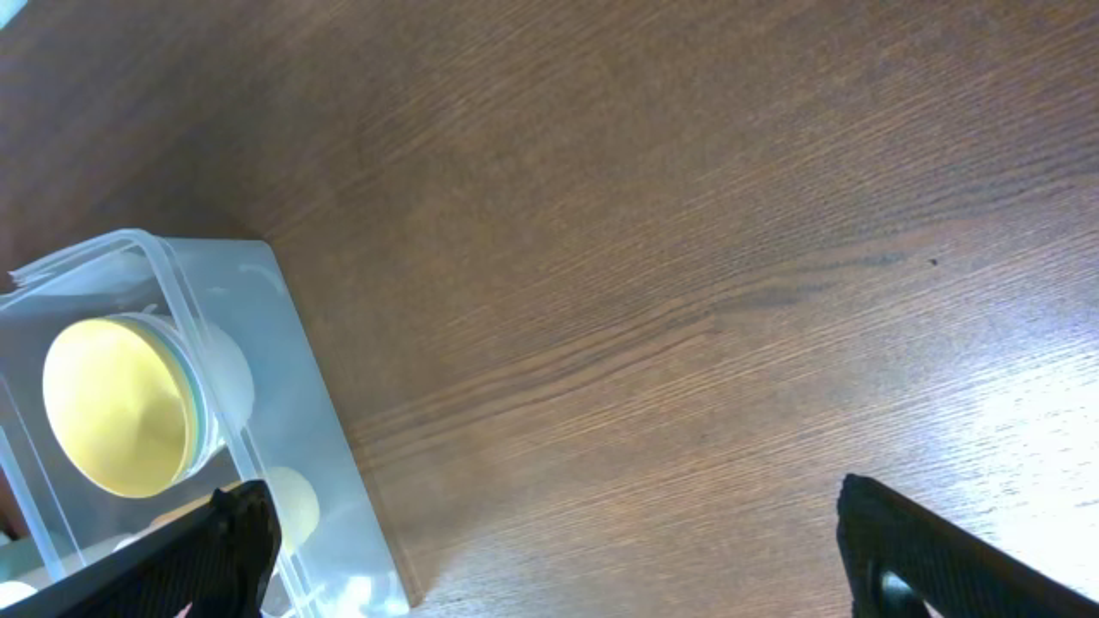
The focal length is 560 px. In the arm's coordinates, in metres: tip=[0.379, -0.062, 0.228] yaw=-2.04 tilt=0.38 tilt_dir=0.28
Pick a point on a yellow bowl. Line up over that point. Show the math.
Yellow bowl: pixel (115, 387)
Going straight down, the gripper lands at: (655, 308)
Gap right in the image ~ -0.334 m
Gap up in the image ~ -0.057 m
Image right, in the arm's axes = (cos(yaw), sin(yaw)) = (cos(-2.04), sin(-2.04)) = (-0.452, -0.892)
Image up, in the arm's axes = (-sin(yaw), cos(yaw)) = (0.892, -0.452)
Move = gap right * image right + gap up * image up = -0.334 * (-0.452, -0.892) + (-0.057) * (0.892, -0.452) = (0.100, 0.324) m
New position = tip + move = (0.379, -0.062) + (0.100, 0.324) = (0.479, 0.262) m
Length of the move = sqrt(0.100**2 + 0.324**2) = 0.339 m
Lined up before the move (within 0.02 m)? 0.339 >= 0.02, so no
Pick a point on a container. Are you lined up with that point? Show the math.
Container: pixel (200, 289)
Going straight down, the gripper lands at: (655, 308)
Gap right in the image ~ -0.243 m
Gap up in the image ~ 0.011 m
Image right, in the arm's axes = (cos(yaw), sin(yaw)) = (cos(-2.04), sin(-2.04)) = (-0.452, -0.892)
Image up, in the arm's axes = (-sin(yaw), cos(yaw)) = (0.892, -0.452)
Move = gap right * image right + gap up * image up = -0.243 * (-0.452, -0.892) + 0.011 * (0.892, -0.452) = (0.120, 0.212) m
New position = tip + move = (0.379, -0.062) + (0.120, 0.212) = (0.499, 0.150) m
Length of the move = sqrt(0.120**2 + 0.212**2) = 0.244 m
Lined up (within 0.02 m)? 0.244 >= 0.02, so no
